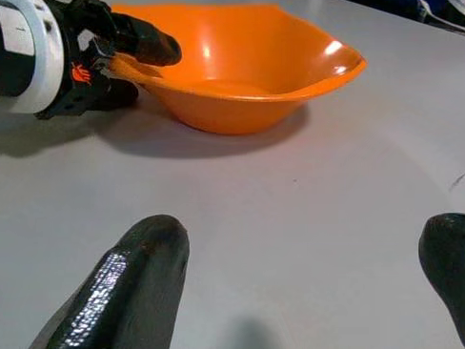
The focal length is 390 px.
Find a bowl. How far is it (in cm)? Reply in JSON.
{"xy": [249, 67], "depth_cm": 35.2}
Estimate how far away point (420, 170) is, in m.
0.277
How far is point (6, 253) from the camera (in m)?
0.178
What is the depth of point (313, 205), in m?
0.231
